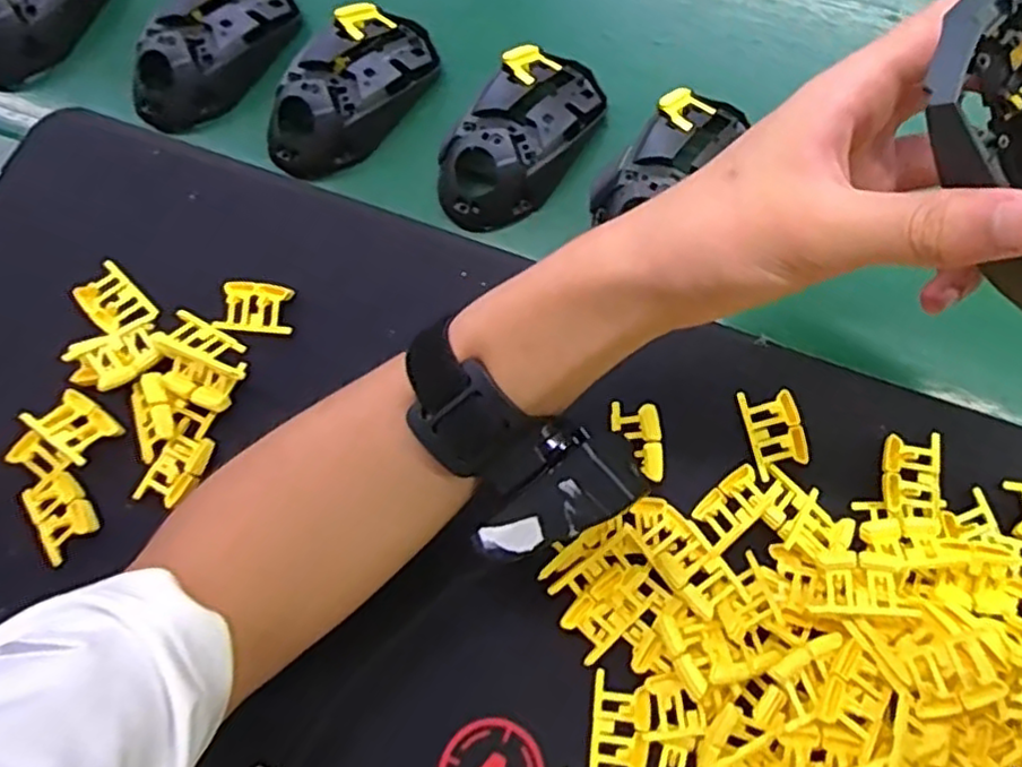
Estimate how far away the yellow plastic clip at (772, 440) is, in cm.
36.3
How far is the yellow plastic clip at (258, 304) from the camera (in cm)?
39.5
